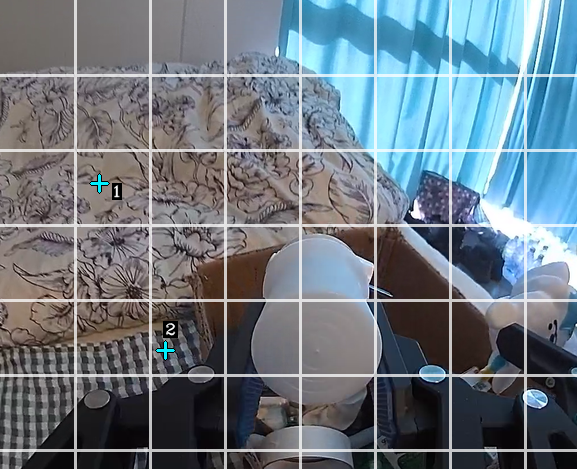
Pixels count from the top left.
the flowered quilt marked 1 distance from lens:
524 mm
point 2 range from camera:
408 mm
